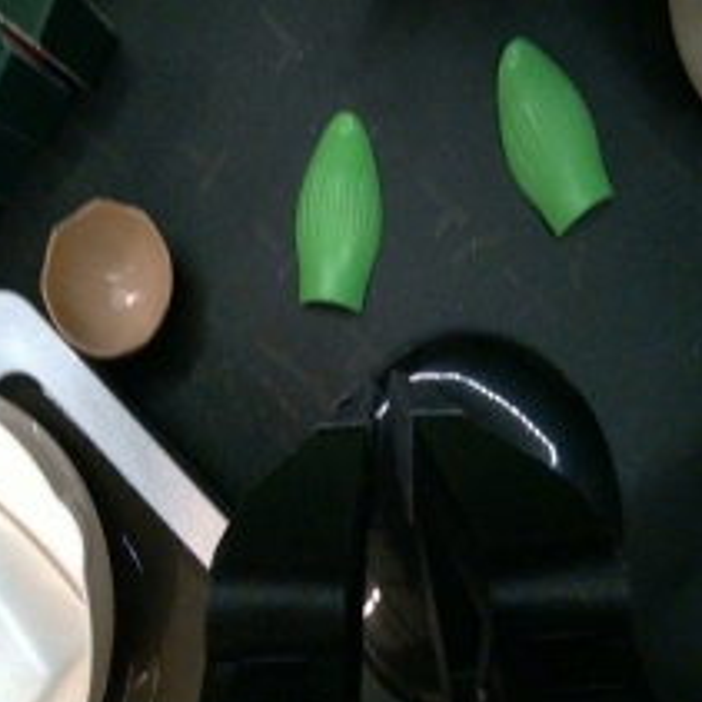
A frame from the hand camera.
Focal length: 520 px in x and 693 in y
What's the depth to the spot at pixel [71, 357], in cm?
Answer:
17.6 centimeters
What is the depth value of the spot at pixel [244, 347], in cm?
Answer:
19.9 centimeters
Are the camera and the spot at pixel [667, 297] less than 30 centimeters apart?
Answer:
yes
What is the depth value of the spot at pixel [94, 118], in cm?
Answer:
20.6 centimeters
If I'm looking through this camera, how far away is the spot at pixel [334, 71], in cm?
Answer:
19.6 centimeters
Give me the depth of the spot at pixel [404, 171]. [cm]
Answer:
19.3 centimeters
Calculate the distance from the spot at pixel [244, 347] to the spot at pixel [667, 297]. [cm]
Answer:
15.5 centimeters
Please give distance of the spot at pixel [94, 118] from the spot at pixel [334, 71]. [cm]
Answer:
9.6 centimeters
